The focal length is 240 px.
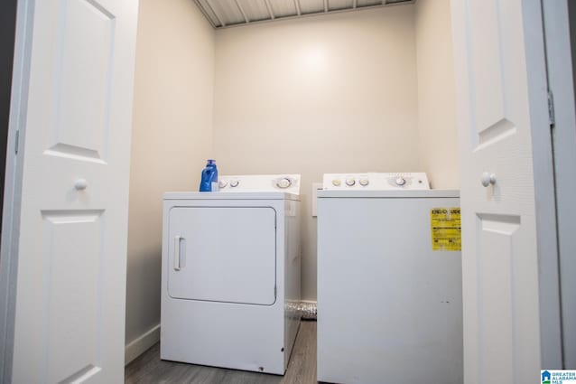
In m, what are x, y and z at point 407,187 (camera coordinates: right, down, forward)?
(0.88, -0.03, 1.78)

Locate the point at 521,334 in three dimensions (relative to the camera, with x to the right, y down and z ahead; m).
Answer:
(0.53, 0.33, 0.55)

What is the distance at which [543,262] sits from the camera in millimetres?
488

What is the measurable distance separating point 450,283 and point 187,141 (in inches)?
77.8

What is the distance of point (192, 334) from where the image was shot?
4.41 ft

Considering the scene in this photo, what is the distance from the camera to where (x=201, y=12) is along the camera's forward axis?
2.18m

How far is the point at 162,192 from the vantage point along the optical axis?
169cm

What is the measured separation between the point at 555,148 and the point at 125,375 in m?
1.91

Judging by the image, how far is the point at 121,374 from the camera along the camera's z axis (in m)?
0.94

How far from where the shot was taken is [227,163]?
7.63 feet

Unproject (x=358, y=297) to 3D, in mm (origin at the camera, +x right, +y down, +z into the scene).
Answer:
(346, 515, 1181)

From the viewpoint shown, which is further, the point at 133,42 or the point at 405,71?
the point at 405,71

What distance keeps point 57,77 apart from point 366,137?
1945 millimetres

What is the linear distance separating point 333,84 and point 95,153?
1.89 metres

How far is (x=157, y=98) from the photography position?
166cm

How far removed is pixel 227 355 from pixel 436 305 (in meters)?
1.09

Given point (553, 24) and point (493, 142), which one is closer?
point (553, 24)

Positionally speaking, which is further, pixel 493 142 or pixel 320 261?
pixel 320 261

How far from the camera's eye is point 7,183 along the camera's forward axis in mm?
644

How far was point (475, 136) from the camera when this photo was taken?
75 centimetres

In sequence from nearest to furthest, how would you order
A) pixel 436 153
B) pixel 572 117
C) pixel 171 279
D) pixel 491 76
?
pixel 572 117
pixel 491 76
pixel 171 279
pixel 436 153

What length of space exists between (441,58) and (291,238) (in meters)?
1.48

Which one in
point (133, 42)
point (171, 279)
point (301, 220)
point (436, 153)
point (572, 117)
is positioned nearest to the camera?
point (572, 117)
